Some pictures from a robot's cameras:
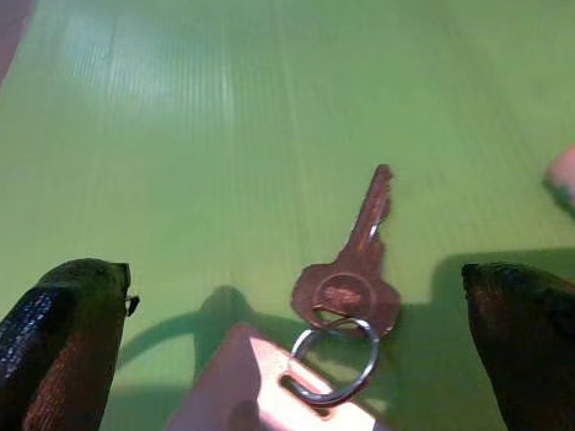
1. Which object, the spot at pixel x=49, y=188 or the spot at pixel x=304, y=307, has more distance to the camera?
The spot at pixel x=49, y=188.
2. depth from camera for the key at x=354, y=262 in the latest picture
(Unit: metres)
About 0.132 m.
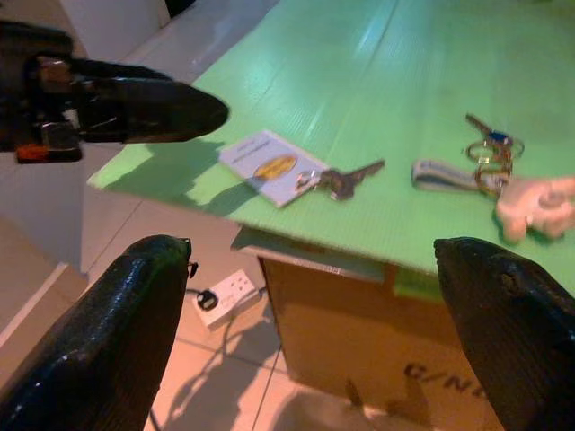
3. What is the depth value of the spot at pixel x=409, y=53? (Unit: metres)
About 0.365 m.
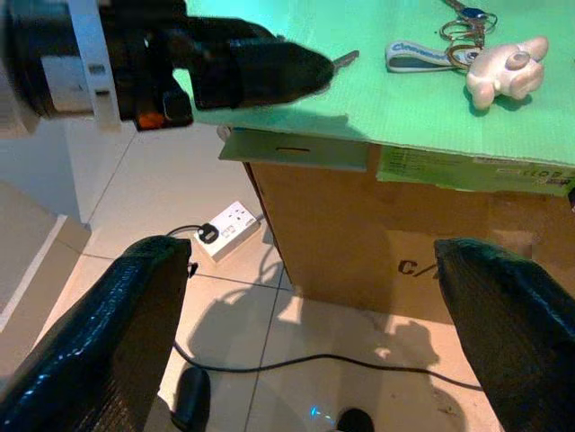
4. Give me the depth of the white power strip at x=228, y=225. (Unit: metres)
About 0.837 m.
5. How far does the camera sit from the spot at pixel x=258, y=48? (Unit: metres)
About 0.161 m.
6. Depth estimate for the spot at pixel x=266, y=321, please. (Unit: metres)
About 0.747 m.
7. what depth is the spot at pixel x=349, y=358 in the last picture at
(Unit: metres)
About 0.688 m.
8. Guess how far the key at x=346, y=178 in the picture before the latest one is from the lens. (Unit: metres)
About 0.249 m.
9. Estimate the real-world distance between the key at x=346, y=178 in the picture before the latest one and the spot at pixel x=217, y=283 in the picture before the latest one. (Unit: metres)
About 0.659 m.
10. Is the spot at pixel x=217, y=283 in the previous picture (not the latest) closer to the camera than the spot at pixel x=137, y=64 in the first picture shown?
No.
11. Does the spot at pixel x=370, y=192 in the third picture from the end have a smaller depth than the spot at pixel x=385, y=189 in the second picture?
Yes.
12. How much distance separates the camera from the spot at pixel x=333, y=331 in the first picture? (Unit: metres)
About 0.123 m.
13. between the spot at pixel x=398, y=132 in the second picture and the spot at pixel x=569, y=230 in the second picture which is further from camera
The spot at pixel x=398, y=132 in the second picture.
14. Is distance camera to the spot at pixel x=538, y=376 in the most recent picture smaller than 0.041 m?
No.
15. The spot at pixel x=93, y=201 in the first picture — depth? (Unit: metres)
About 0.187 m.
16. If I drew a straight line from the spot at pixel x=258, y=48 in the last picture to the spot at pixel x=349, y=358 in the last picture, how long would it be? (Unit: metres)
About 0.645 m.
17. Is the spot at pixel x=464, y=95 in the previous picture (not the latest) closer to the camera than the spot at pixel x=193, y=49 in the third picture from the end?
No.
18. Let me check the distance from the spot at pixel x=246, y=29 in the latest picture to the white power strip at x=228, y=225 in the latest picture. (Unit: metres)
About 0.683 m.
